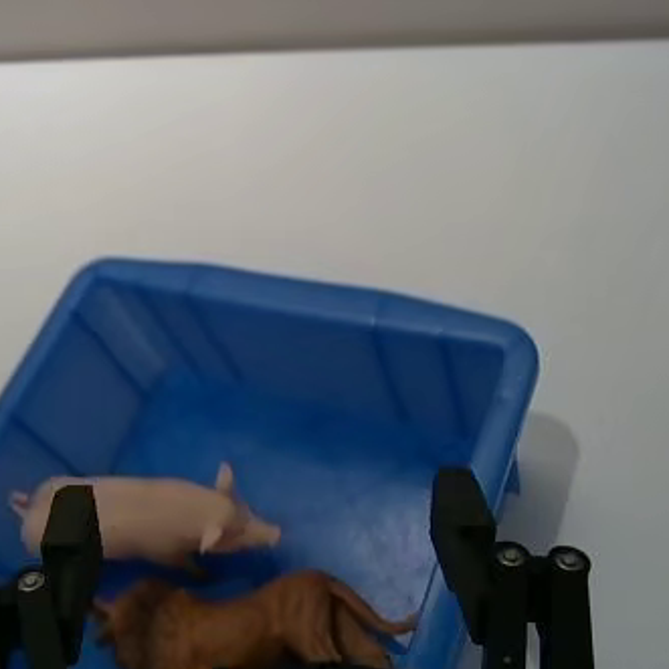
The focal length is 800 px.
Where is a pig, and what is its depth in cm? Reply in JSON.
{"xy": [146, 518], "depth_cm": 26.9}
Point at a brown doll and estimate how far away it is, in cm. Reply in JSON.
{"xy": [245, 625], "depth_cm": 25.1}
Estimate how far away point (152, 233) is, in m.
0.428
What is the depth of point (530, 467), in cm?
28.8
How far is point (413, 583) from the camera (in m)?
0.272
